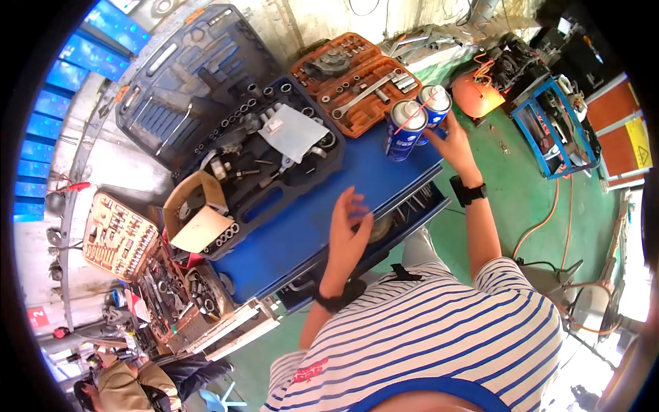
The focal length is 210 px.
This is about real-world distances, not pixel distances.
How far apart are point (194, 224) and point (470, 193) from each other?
62.9 cm

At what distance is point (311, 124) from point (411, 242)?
2.113 ft

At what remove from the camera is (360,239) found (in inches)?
13.32

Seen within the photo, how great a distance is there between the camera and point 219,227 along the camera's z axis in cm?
44.2

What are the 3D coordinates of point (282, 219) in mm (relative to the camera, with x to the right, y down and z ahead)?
(-129, -3, 496)

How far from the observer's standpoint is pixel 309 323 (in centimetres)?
36.5

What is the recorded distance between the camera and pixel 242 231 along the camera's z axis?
17.87 inches

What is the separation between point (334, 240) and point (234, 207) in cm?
27.4

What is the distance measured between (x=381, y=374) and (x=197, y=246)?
0.49m

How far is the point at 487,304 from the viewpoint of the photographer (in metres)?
0.17

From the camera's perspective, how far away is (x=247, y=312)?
0.70 m

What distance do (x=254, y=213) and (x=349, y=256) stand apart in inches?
9.76

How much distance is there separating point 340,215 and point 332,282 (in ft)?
0.37

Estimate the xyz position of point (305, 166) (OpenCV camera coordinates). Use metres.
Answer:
(-0.071, -0.127, 0.479)

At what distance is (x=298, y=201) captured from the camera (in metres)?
0.50

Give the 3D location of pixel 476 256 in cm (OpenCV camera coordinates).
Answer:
(27.6, 7.1, 34.8)

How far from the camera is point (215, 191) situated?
16.49 inches

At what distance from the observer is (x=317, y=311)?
0.36 meters
